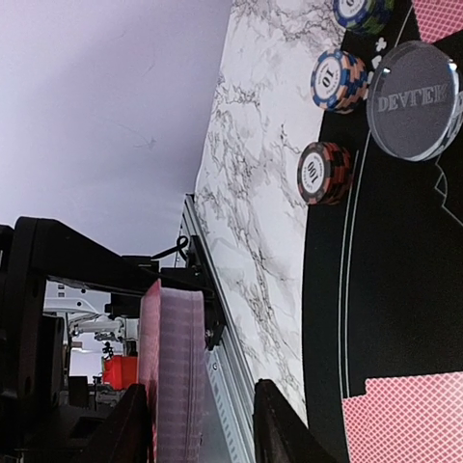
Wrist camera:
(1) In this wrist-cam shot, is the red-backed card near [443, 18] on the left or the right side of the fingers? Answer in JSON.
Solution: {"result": "right"}
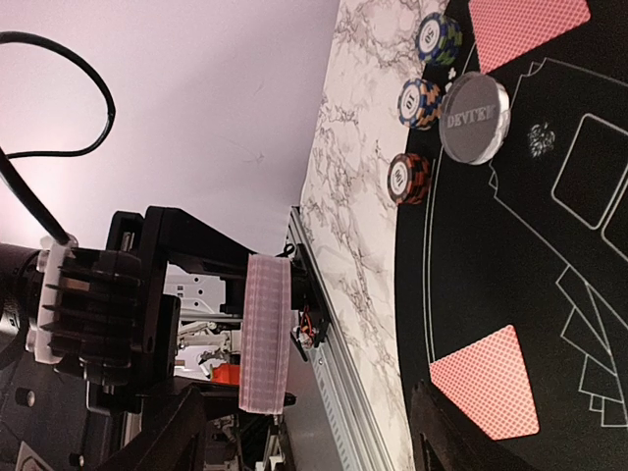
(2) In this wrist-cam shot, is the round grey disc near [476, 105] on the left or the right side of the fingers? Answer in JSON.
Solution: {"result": "right"}
